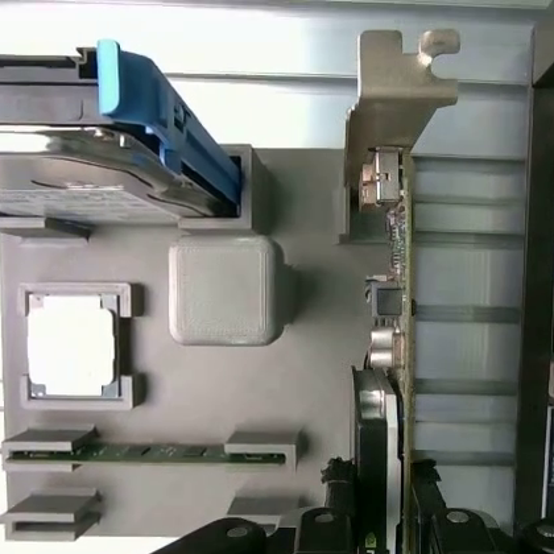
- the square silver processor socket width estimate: 5cm
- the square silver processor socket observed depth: 26cm
